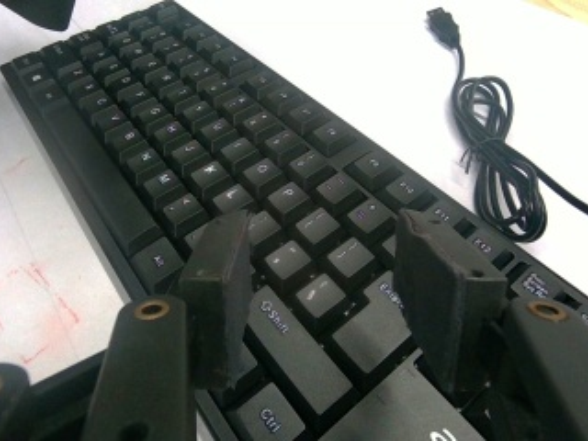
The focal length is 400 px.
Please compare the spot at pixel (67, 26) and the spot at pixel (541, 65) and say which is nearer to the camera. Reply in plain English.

Of the spot at pixel (67, 26) and the spot at pixel (541, 65), the lower depth value goes to the spot at pixel (67, 26).

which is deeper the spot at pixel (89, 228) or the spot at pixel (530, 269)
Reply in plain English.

Depth comparison of the spot at pixel (89, 228) and the spot at pixel (530, 269): the farther is the spot at pixel (89, 228).

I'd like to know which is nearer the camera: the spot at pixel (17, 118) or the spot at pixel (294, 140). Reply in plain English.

Of the spot at pixel (17, 118) and the spot at pixel (294, 140), the one in front from the camera's view is the spot at pixel (294, 140).

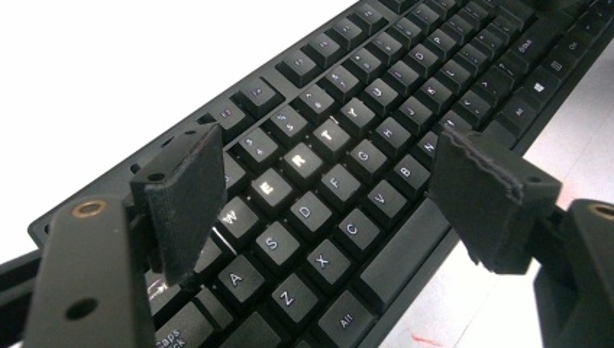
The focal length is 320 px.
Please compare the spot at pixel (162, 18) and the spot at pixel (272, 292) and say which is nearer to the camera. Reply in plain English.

Of the spot at pixel (162, 18) and the spot at pixel (272, 292), the lower depth value goes to the spot at pixel (272, 292).

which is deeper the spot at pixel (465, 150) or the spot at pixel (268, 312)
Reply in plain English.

Depth comparison of the spot at pixel (465, 150) and the spot at pixel (268, 312): the farther is the spot at pixel (268, 312).

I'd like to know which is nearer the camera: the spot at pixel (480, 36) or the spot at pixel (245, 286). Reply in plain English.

Of the spot at pixel (480, 36) and the spot at pixel (245, 286), the one in front from the camera's view is the spot at pixel (245, 286).

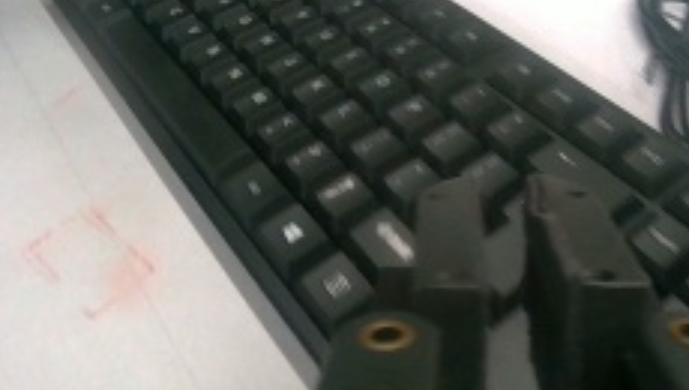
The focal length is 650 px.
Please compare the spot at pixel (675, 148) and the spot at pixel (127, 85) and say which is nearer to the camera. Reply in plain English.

Of the spot at pixel (675, 148) and the spot at pixel (127, 85), the lower depth value goes to the spot at pixel (675, 148).

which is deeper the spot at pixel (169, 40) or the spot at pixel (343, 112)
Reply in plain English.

Depth comparison of the spot at pixel (169, 40) and the spot at pixel (343, 112): the farther is the spot at pixel (169, 40).

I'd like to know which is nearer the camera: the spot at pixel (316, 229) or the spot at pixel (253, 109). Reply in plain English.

Of the spot at pixel (316, 229) and the spot at pixel (253, 109), the one in front from the camera's view is the spot at pixel (316, 229).

